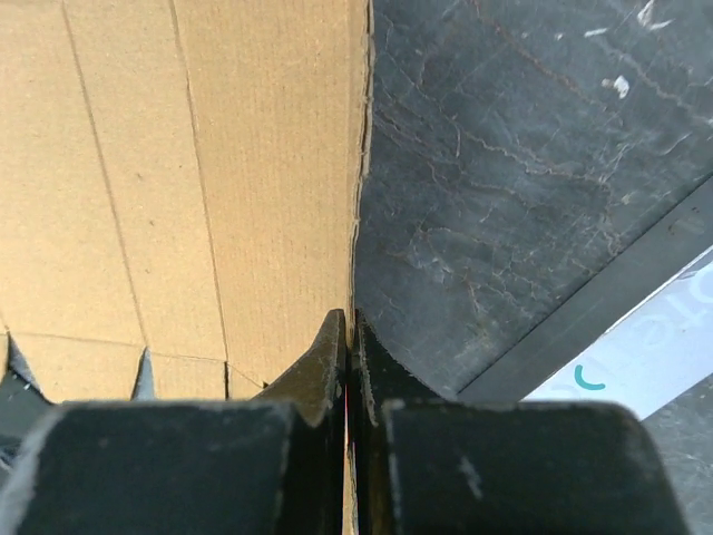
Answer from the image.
Depth comparison of the spot at x=146, y=391 and the spot at x=262, y=181: the farther is the spot at x=146, y=391.
Measured from the camera, the farther of the spot at x=491, y=295 and the spot at x=579, y=48 is the spot at x=491, y=295.
The camera sees the spot at x=174, y=336 at a depth of 24.0 centimeters.
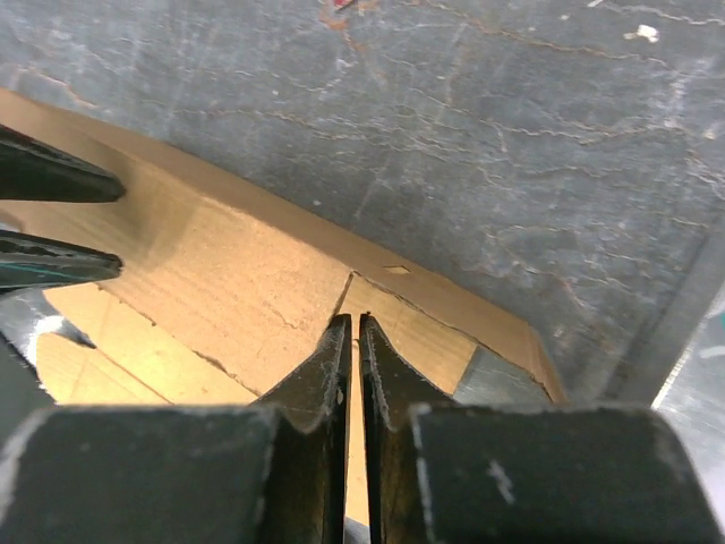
Depth comparison of the spot at x=82, y=365 and the spot at x=305, y=252: the farther is the spot at x=82, y=365.
Measured from the camera, the farther of the spot at x=407, y=120 and the spot at x=117, y=68 is the spot at x=117, y=68.
The camera sees the spot at x=350, y=342 at a depth of 12.3 centimeters.
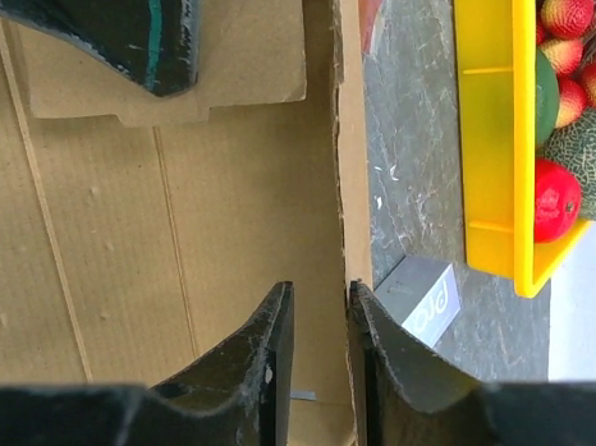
Depth comparison of the spot at x=418, y=350 and the spot at x=77, y=143: the farther is the spot at x=77, y=143.
Measured from the camera, the farther of the spot at x=275, y=410 and the spot at x=122, y=127 is the spot at x=122, y=127.
The camera sees the spot at x=4, y=202 at a depth of 17.5 centimeters.
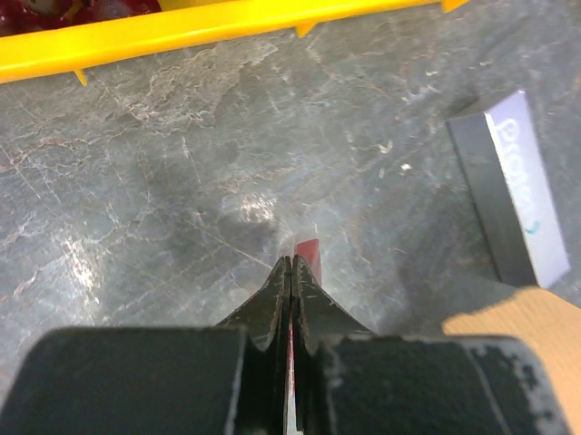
Depth comparison of the spot at x=79, y=130 and the spot at x=394, y=58: the farther is the spot at x=394, y=58.
Measured from the camera, the farther of the spot at x=414, y=294 and the spot at x=252, y=159 is the spot at x=414, y=294.
The camera sees the spot at x=290, y=289 at a depth of 10.8 centimeters.
